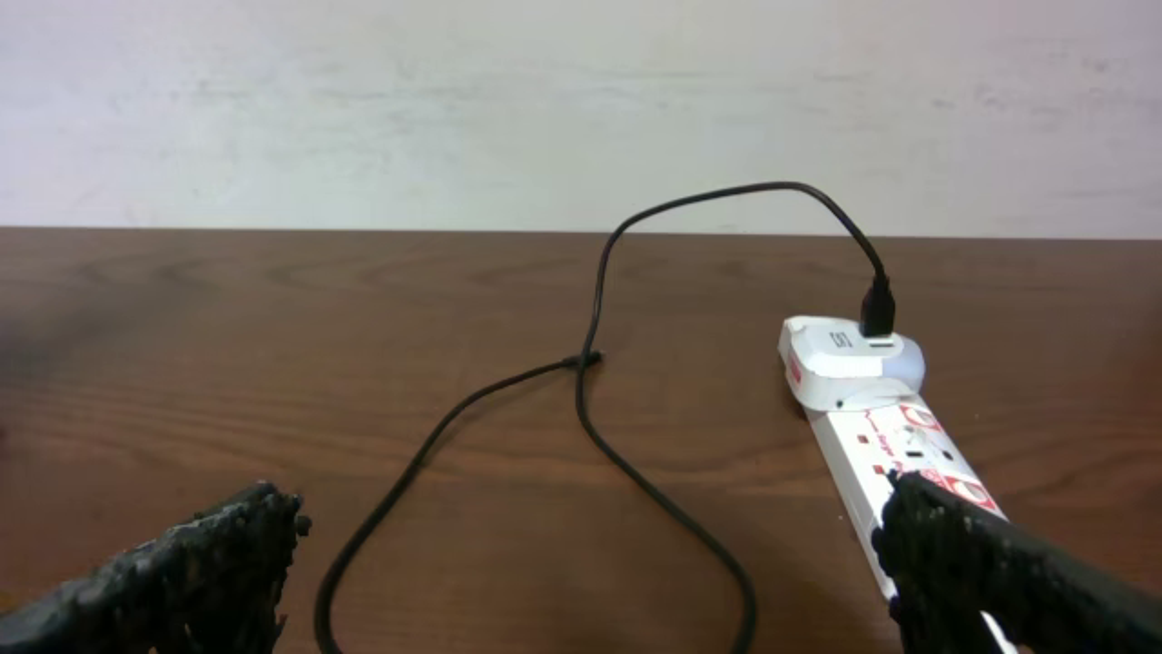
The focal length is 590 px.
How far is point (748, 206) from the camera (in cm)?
57.5
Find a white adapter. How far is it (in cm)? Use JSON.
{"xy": [854, 373], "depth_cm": 31.6}
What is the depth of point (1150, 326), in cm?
42.3
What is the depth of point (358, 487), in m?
0.32
